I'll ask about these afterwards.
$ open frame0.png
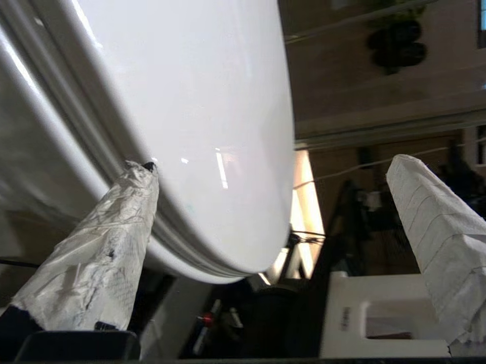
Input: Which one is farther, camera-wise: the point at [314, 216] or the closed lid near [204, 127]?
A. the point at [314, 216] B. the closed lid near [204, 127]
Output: A
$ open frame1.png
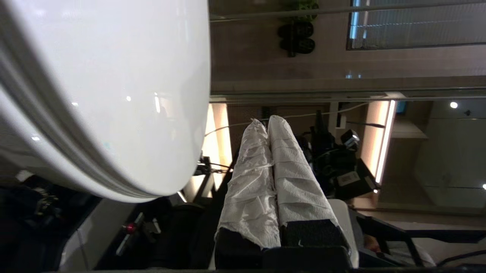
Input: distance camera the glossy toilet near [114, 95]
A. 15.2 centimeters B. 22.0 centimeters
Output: B
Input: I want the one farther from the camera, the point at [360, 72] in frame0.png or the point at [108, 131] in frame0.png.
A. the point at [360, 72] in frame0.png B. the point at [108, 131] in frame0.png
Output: A
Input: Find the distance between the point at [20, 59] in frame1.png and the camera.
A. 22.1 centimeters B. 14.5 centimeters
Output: B
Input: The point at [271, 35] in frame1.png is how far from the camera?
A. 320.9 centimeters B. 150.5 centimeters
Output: B
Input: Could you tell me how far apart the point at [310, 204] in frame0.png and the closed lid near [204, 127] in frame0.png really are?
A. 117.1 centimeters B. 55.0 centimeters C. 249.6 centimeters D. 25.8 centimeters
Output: A
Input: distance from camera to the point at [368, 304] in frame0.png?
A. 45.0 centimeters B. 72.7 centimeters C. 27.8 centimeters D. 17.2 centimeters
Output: A
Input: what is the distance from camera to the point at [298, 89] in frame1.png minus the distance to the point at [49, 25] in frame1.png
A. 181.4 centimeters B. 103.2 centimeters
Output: B
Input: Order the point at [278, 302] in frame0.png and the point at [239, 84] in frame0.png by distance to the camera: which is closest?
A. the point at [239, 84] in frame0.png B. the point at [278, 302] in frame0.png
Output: A
